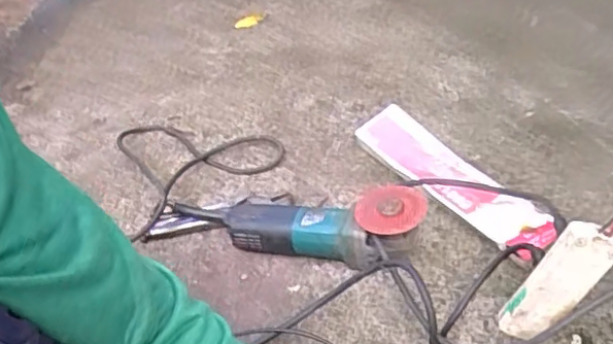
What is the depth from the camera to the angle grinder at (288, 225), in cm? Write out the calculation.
Edge pixels: (184, 215), (424, 193)
Real size parallel to the image plane ≈ 31.3 cm
Apparent size = sqrt((424 - 184)^2 + (215 - 193)^2) = 241 px
Focal length ≈ 630 px
Distance from the camera = focal length * real size / apparent size = 630 * 31.3 / 241 = 81.8 cm
